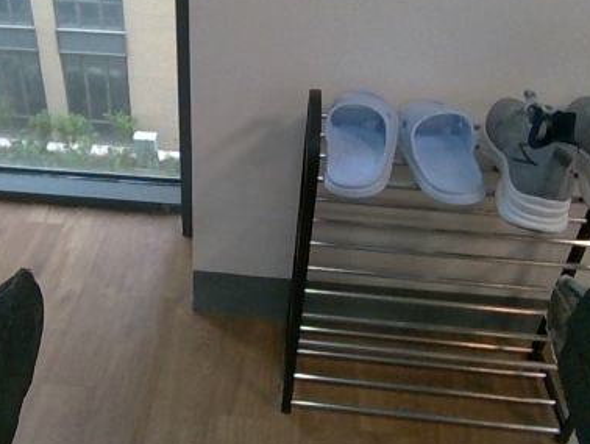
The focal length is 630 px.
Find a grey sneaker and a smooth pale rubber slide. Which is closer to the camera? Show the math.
Grey sneaker: at (526, 138), depth ≈ 77.1 cm
Smooth pale rubber slide: at (437, 138), depth ≈ 85.0 cm
Comparison: 77.1 < 85.0
Closer to the camera: grey sneaker
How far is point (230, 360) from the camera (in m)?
1.163
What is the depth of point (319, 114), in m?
0.824
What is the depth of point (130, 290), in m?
1.325
